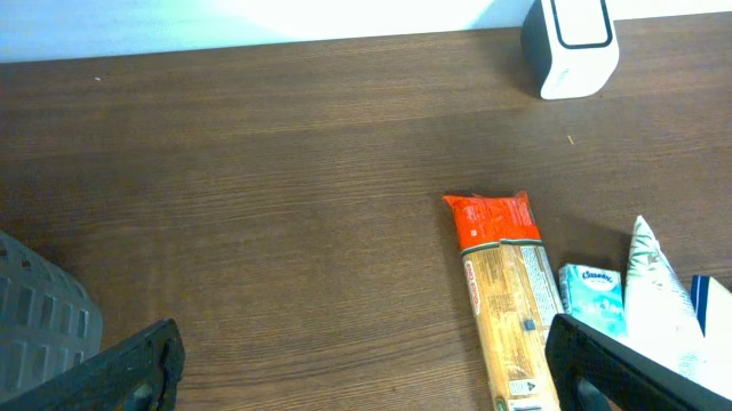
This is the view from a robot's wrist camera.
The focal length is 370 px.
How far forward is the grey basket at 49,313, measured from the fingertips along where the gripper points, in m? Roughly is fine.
0.12 m
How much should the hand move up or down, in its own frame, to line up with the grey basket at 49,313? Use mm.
down: 103 mm
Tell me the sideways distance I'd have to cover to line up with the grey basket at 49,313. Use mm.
left: 215 mm
